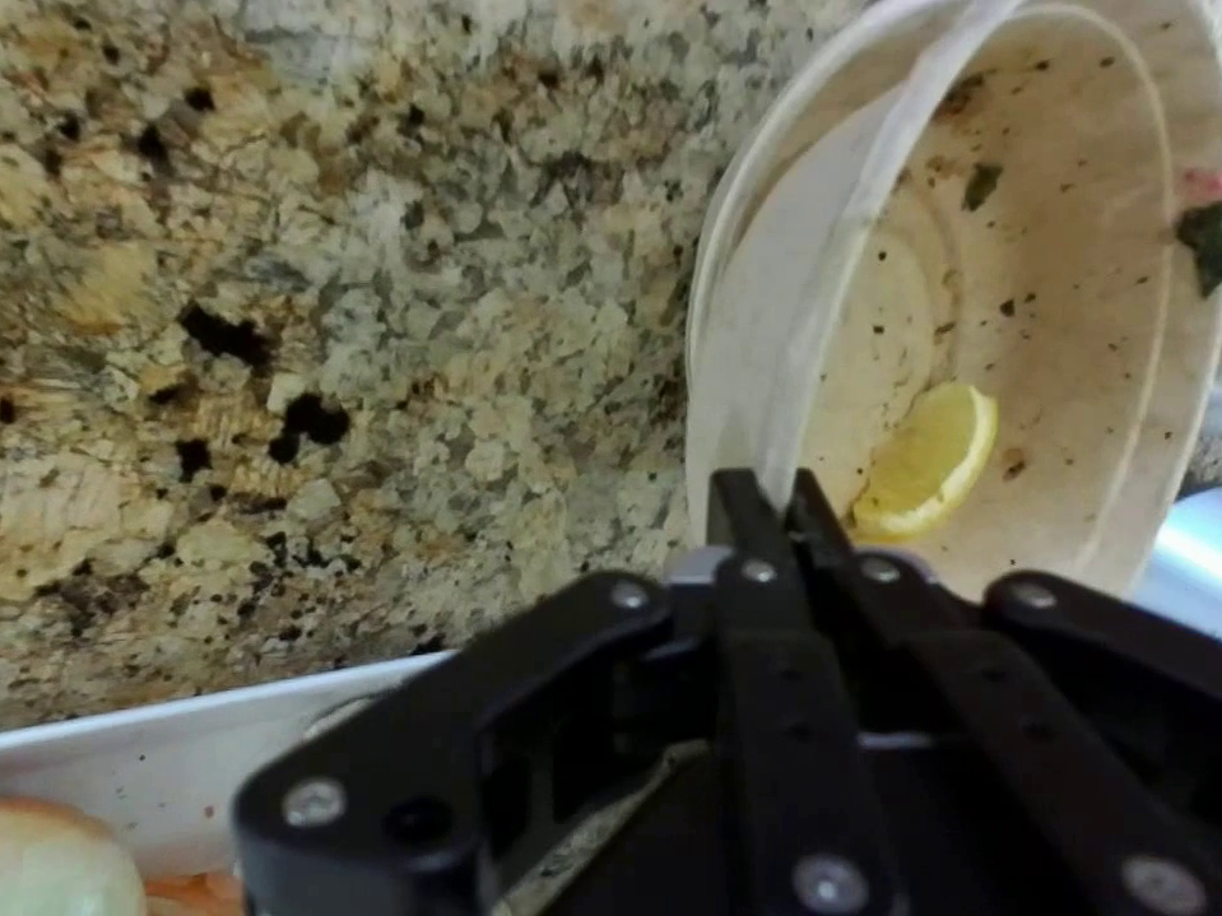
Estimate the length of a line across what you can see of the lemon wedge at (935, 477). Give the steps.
True size ≈ 2.8 cm
Edges: (888, 440), (963, 499)
Size in pixels = √((963 − 888)² + (499 − 440)²) = 95 px
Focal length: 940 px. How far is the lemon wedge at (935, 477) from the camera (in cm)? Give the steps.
Distance from the camera = focal length × true size / size in pixels = 940 × 2.8 / 95 = 27.7 cm
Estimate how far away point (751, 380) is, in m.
0.175
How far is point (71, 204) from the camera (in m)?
0.250
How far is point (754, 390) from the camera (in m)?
0.172
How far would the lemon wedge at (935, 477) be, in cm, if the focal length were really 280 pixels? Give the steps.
Distance from the camera = focal length × true size / size in pixels = 280 × 2.8 / 95 = 8.3 cm
